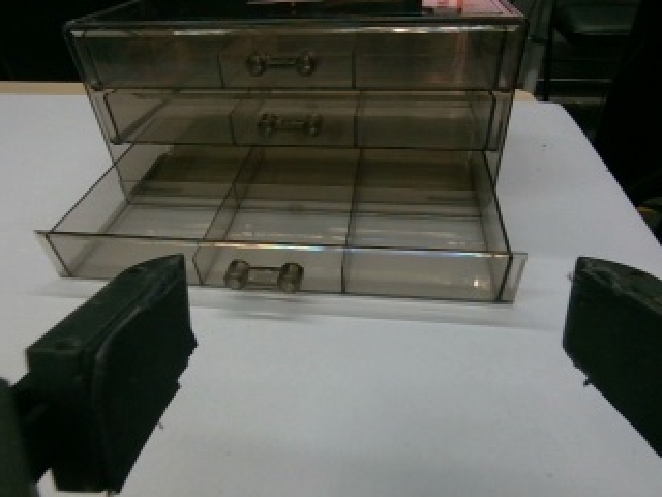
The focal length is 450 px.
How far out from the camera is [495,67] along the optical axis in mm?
219

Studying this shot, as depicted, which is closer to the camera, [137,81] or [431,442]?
[431,442]

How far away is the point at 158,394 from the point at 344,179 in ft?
0.76

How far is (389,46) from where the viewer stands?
0.22 meters

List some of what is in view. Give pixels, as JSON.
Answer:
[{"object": "smoky clear drawer cabinet", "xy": [298, 83]}]

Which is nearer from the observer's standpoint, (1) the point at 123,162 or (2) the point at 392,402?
(2) the point at 392,402

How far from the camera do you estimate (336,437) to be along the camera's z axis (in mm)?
157

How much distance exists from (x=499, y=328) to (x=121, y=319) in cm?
16.5

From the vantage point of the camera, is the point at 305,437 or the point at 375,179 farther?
the point at 375,179

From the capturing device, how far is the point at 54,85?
0.53 m

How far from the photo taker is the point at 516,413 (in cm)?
16.2

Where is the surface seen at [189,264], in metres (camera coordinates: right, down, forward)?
(-0.066, 0.007, 0.212)

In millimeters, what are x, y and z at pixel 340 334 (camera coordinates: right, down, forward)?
(4, 37, 195)

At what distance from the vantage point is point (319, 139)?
25.1 centimetres

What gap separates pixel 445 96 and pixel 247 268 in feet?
0.43

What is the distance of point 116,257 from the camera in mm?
216

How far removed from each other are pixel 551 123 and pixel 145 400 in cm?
38.4

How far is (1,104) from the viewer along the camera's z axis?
1.498ft
